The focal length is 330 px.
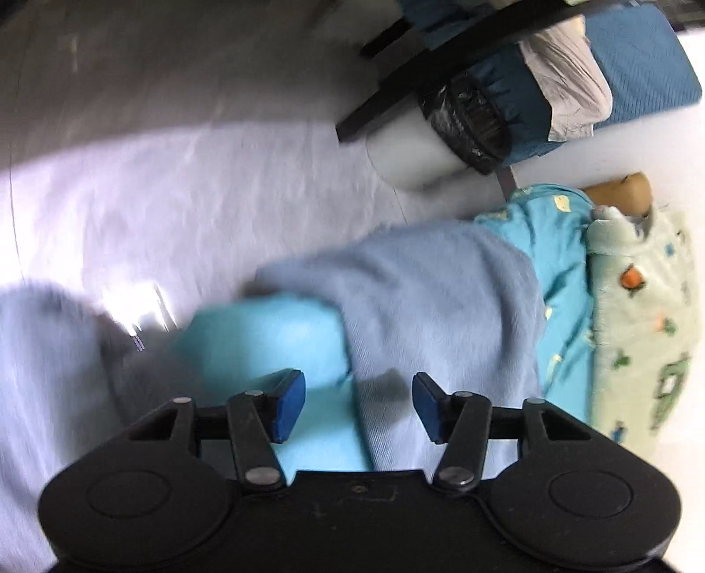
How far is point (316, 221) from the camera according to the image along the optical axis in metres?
0.624

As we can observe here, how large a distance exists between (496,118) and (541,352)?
0.553 m

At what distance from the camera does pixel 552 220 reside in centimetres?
44.2

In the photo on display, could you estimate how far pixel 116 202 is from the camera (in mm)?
396

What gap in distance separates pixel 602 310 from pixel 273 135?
0.685m

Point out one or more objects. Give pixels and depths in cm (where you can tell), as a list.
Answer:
- bin (440, 132): 54.5 cm
- trouser leg (423, 309)

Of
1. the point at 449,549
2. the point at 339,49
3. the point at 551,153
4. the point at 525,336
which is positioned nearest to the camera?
the point at 449,549

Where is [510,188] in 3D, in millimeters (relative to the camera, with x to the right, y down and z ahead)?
(568, -430, 1092)

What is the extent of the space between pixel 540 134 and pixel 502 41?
0.917 ft

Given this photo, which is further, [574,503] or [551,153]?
[551,153]

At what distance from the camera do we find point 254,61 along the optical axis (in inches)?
21.84

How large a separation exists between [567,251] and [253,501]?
507 mm

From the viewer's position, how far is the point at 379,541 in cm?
4.3

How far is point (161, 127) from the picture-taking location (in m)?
0.441

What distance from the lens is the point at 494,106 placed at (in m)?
0.596

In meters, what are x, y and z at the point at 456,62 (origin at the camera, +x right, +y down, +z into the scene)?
(0.155, -0.387, 0.408)

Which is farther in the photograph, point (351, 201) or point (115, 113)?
point (351, 201)

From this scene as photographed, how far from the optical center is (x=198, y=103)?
48.2 cm
